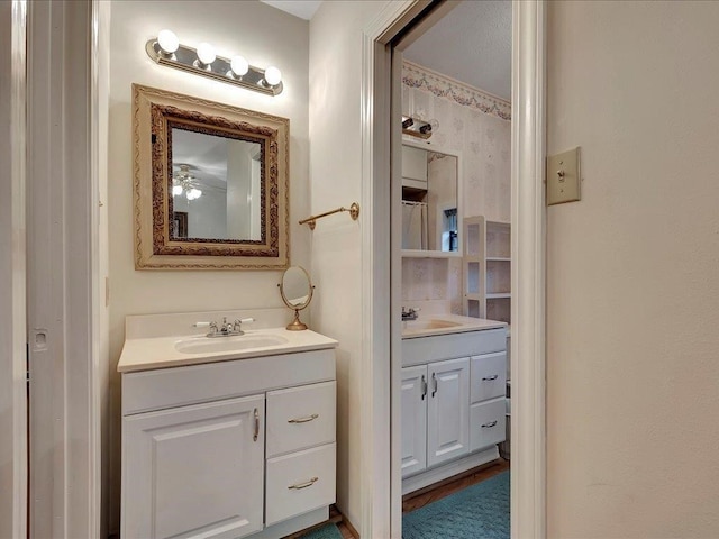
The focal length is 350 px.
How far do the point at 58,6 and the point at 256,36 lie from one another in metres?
1.44

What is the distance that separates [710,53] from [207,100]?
181 cm

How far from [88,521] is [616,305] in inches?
43.3

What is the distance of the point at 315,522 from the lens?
1.52m

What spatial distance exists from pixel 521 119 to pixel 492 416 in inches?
69.6

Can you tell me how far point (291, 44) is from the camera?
6.35 ft

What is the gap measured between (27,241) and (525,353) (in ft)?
3.33

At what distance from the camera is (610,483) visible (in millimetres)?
681

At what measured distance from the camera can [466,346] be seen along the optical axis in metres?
1.92

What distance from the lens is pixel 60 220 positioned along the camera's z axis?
0.63 meters

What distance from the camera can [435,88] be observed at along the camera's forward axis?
2.42 metres

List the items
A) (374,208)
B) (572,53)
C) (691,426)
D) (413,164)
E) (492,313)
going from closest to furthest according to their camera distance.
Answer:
(691,426)
(572,53)
(374,208)
(413,164)
(492,313)

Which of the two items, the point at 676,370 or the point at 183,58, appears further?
the point at 183,58

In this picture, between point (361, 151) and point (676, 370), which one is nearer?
point (676, 370)

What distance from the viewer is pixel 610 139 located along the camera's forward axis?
0.68 m

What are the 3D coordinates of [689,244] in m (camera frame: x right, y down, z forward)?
(0.56, -0.04, 0.58)

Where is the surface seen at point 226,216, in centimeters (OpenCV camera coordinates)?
(-68, -27, 176)

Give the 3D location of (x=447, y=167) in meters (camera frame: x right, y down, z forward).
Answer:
(0.61, -0.70, 2.38)

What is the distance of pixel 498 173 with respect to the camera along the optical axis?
2760 mm

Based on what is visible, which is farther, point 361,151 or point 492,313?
point 492,313

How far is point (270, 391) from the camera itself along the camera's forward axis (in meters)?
1.38

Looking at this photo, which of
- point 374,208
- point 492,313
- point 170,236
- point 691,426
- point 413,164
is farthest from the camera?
point 492,313

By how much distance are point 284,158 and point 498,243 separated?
5.99 ft
